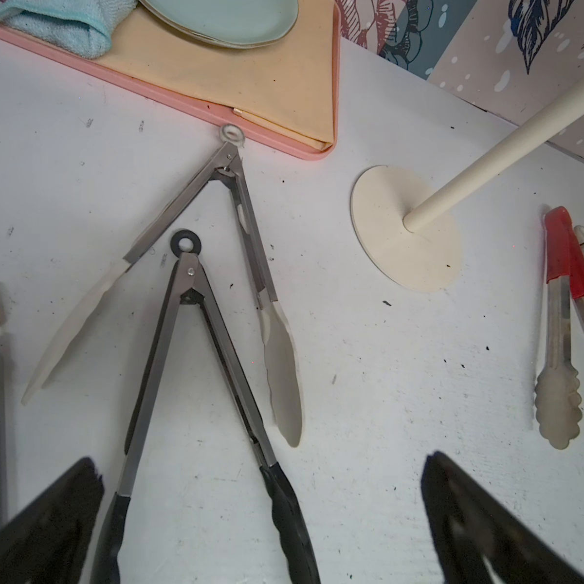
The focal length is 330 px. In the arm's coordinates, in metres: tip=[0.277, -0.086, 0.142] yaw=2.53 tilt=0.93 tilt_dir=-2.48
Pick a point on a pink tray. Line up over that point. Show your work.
Pink tray: at (210, 112)
Where the gripper would land: (182, 453)
Error right in the picture ~ 0.002 m
Error up in the picture ~ 0.262 m
Picture right, in the arm's axes = (cos(yaw), sin(yaw)) = (cos(2.53), sin(2.53)) = (-0.819, 0.574)
Picture up, in the arm's axes = (-sin(yaw), cos(yaw)) = (-0.574, -0.819)
Move = error right * picture right + error up * picture up = 0.002 * (-0.819, 0.574) + 0.262 * (-0.574, -0.819) = (-0.152, -0.213) m
New position = tip + move = (0.277, -0.086) + (-0.152, -0.213) = (0.125, -0.299) m
Distance to move = sqrt((-0.152)**2 + (-0.213)**2) = 0.262 m
Lined up before the move (within 0.02 m)? 0.262 >= 0.02, so no
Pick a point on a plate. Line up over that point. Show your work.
Plate: at (224, 23)
Where the gripper would land: (182, 453)
Error right in the picture ~ 0.008 m
Error up in the picture ~ 0.373 m
Picture right, in the arm's axes = (cos(yaw), sin(yaw)) = (cos(2.53), sin(2.53)) = (-0.819, 0.574)
Picture up, in the arm's axes = (-sin(yaw), cos(yaw)) = (-0.574, -0.819)
Move = error right * picture right + error up * picture up = 0.008 * (-0.819, 0.574) + 0.373 * (-0.574, -0.819) = (-0.221, -0.301) m
New position = tip + move = (0.277, -0.086) + (-0.221, -0.301) = (0.056, -0.387) m
Distance to move = sqrt((-0.221)**2 + (-0.301)**2) = 0.373 m
Lined up before the move (within 0.02 m)? 0.373 >= 0.02, so no
